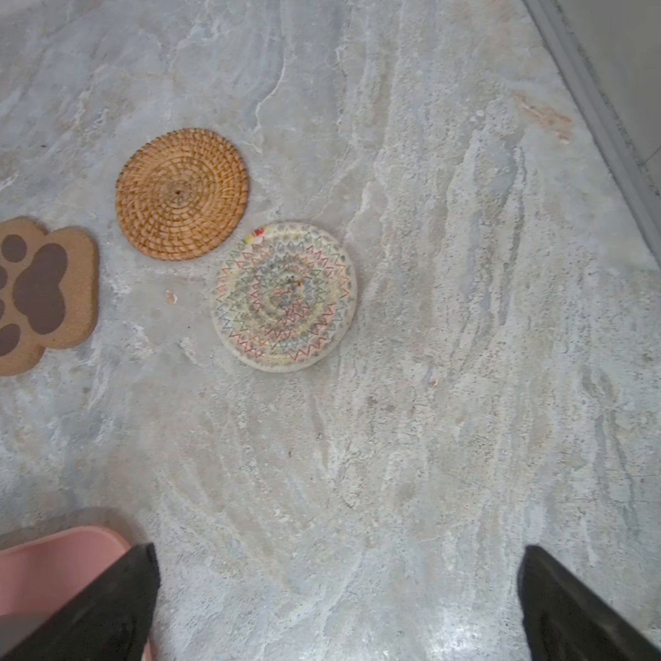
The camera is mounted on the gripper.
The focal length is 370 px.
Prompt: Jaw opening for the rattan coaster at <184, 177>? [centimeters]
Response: 10.6 cm

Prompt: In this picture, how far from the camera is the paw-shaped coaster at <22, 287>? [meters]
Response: 0.285 m

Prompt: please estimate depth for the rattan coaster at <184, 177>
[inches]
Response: 11.7 in

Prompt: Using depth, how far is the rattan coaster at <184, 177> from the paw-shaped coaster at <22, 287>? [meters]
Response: 0.145 m

